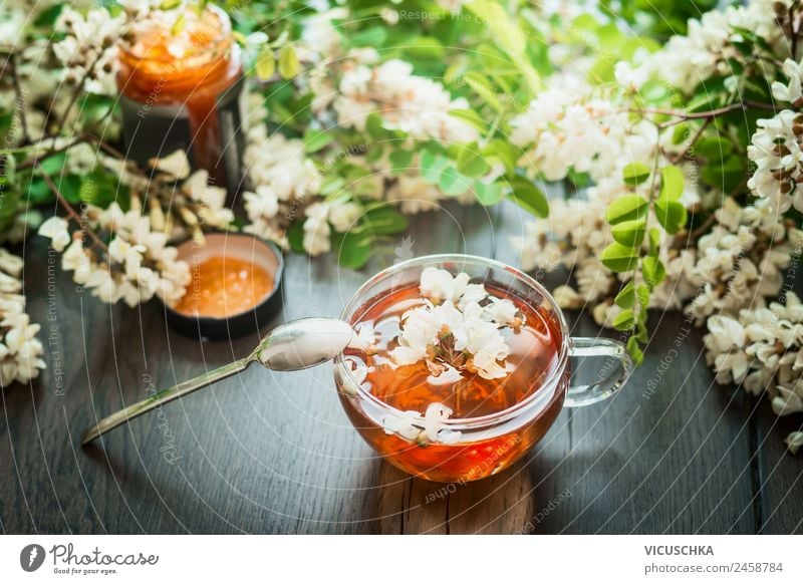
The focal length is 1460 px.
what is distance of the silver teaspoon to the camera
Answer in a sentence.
It's roughly 62.2 cm from the lens.
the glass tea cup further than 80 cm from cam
Nope.
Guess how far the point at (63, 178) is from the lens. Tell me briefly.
Somewhere near 73.5 cm.
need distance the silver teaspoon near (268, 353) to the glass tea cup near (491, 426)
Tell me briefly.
Somewhere around 10.1 cm.
